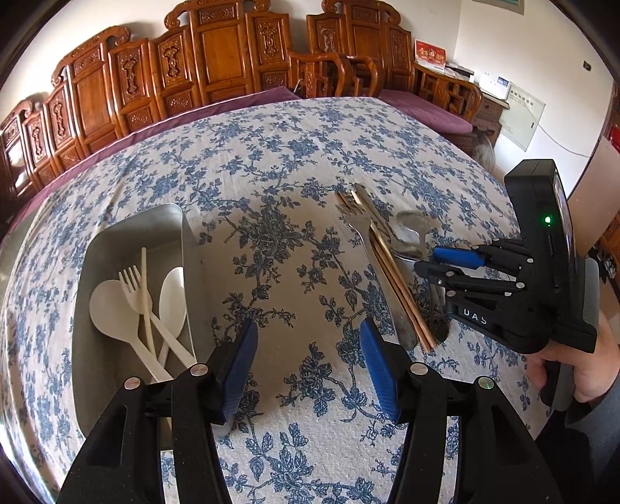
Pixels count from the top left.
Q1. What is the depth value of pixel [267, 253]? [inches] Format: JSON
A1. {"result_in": 9.1}

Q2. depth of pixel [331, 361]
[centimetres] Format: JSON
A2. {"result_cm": 17.3}

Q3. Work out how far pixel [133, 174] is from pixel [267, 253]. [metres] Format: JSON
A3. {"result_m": 0.349}

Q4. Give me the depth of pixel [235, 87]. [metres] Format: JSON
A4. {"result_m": 0.891}

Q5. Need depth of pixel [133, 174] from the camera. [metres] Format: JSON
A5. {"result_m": 0.337}

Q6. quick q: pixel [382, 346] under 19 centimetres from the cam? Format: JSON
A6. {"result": true}

